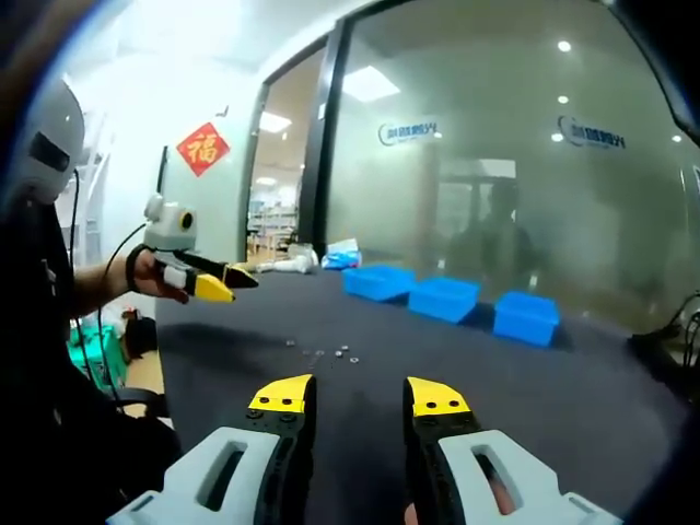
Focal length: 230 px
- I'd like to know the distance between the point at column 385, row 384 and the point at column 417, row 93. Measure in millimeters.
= 900
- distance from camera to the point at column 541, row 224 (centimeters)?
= 47.1
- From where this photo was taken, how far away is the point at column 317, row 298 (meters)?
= 0.498
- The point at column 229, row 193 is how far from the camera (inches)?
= 59.2
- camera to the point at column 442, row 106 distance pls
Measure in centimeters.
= 60.4
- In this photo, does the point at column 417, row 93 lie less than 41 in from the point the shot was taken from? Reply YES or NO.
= YES
